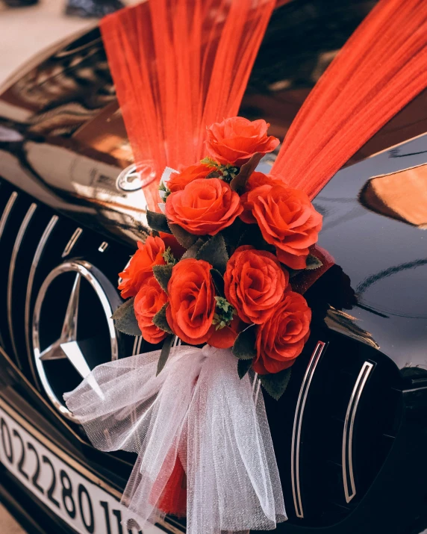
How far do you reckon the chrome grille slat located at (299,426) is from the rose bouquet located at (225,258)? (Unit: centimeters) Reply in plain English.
The Euclidean distance from the chrome grille slat located at (299,426) to the rose bouquet located at (225,258) measures 23.0cm.
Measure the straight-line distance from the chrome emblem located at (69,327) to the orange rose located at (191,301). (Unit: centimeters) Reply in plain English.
The real-world distance between the chrome emblem located at (69,327) and the orange rose located at (191,301) is approximately 43.4cm.
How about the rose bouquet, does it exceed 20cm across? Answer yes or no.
Yes
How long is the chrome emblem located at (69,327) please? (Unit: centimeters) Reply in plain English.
Measured along its longest side, the chrome emblem located at (69,327) is about 21.9cm.
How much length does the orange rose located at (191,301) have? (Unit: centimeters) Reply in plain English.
The maximum extent of the orange rose located at (191,301) is roughly 9.5cm.
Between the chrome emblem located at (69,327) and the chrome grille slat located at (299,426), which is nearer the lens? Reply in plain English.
Checking the chrome grille slat located at (299,426) against the chrome emblem located at (69,327), the one with less depth is the chrome grille slat.
